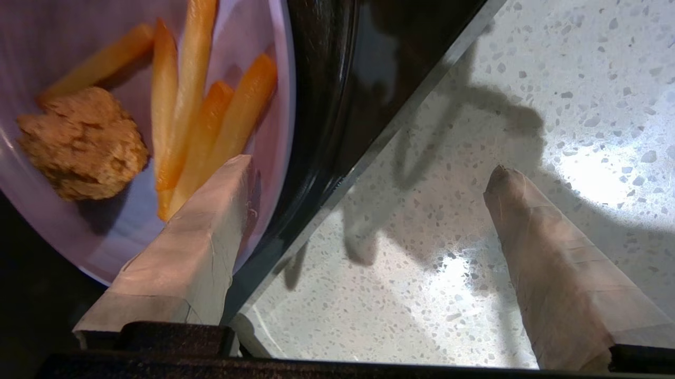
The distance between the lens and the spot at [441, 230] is 0.17 m.
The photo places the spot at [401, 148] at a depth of 0.17 m.
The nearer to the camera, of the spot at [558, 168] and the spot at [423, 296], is the spot at [558, 168].
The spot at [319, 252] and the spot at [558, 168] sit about 0.13 m from each other.
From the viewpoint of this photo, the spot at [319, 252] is 0.20 m away.
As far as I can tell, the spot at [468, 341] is 0.18 m from the camera.
